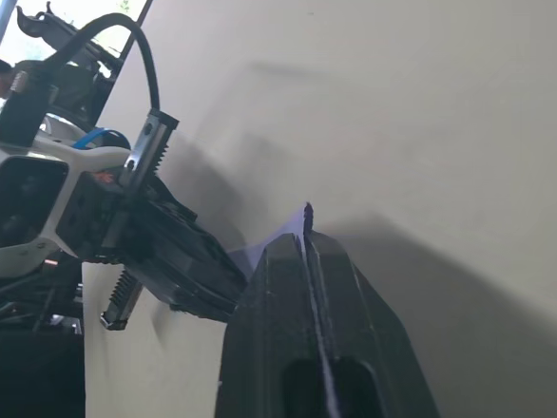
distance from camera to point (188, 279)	6.2 in
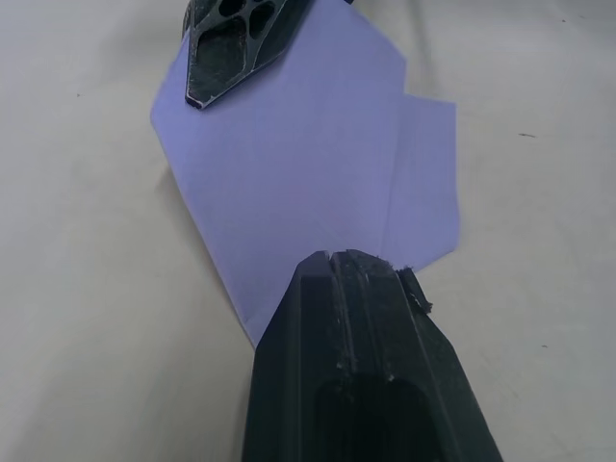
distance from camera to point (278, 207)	4.0 in
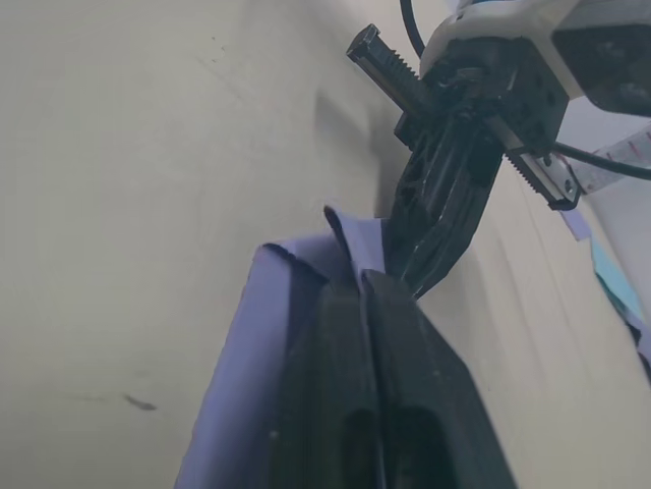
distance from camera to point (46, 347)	2.8 in
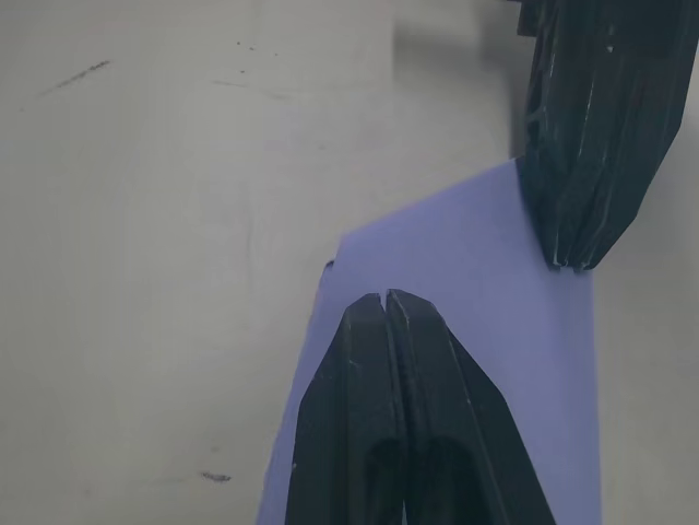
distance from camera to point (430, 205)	4.7 in
